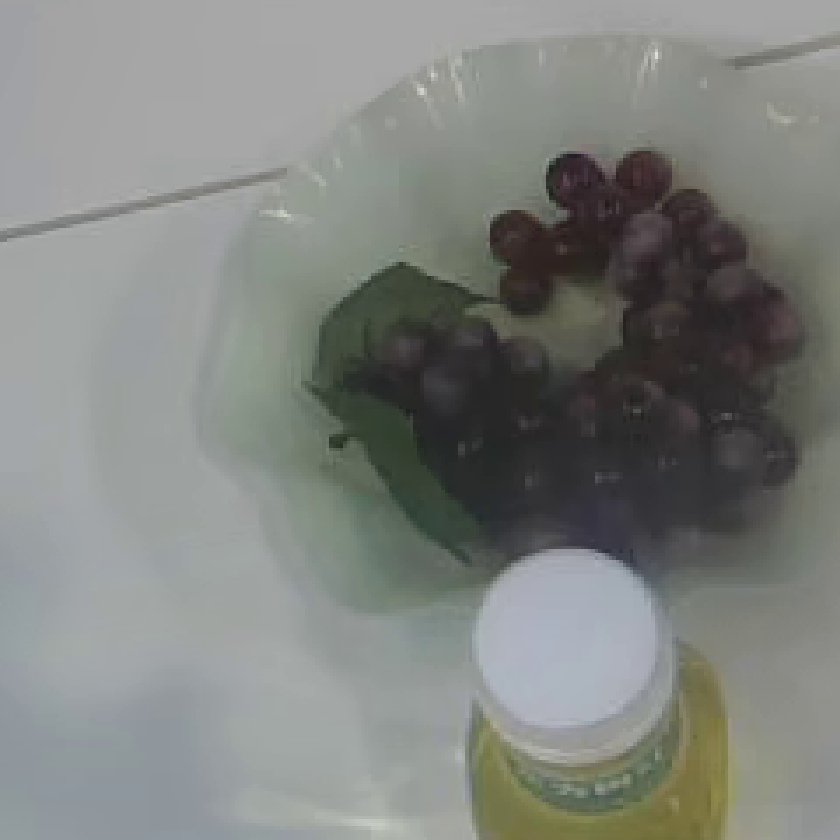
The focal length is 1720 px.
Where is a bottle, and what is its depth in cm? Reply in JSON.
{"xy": [596, 740], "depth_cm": 33.6}
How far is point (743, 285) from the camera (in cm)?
53.4
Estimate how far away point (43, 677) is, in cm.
57.6
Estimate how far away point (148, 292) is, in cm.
62.9
